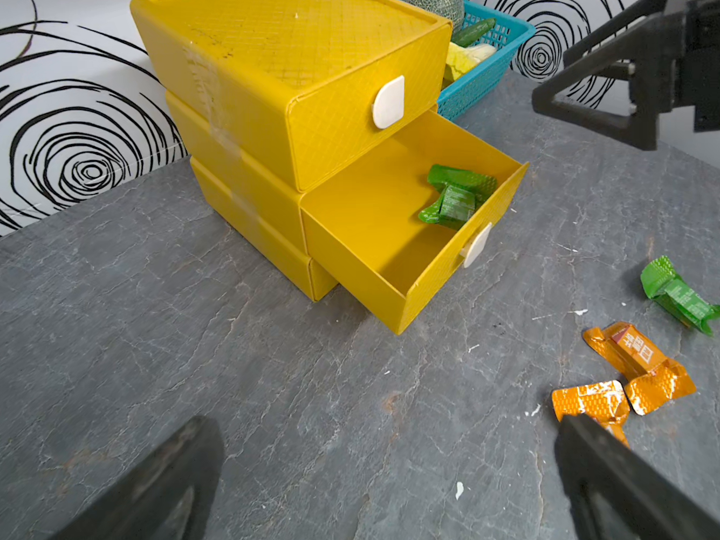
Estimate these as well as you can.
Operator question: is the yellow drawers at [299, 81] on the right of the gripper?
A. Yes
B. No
B.
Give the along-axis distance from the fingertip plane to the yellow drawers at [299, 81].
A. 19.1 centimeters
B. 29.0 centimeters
A.
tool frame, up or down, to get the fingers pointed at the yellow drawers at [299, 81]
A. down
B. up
B.
